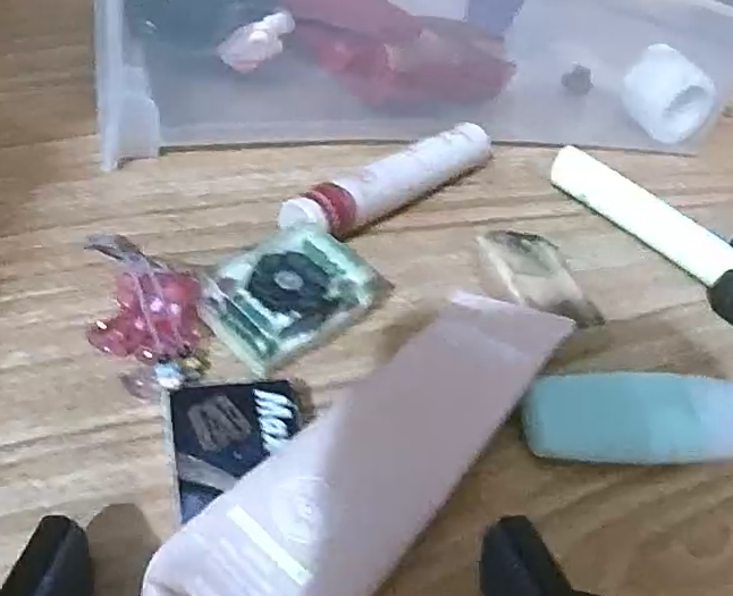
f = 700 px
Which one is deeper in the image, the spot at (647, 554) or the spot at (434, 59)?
spot at (434, 59)

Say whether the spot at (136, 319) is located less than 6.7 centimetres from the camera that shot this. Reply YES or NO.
NO

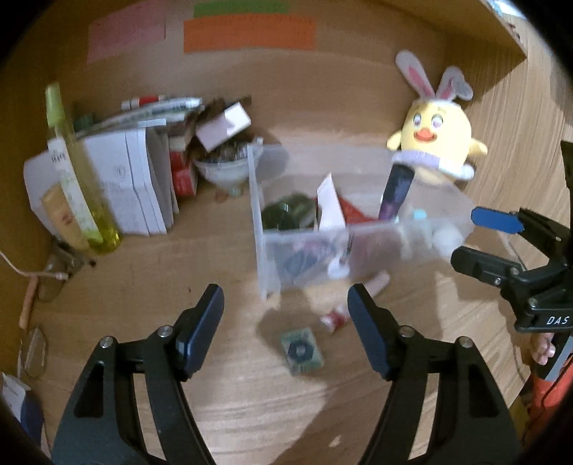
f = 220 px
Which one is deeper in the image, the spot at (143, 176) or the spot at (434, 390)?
spot at (143, 176)

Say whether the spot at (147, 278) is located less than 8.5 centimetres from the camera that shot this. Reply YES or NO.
NO

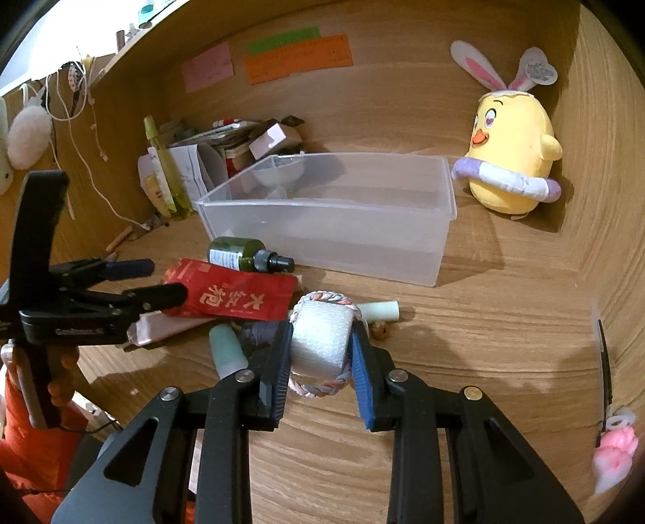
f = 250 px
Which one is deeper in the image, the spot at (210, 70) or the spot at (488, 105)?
spot at (210, 70)

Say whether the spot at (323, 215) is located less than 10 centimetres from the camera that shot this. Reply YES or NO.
NO

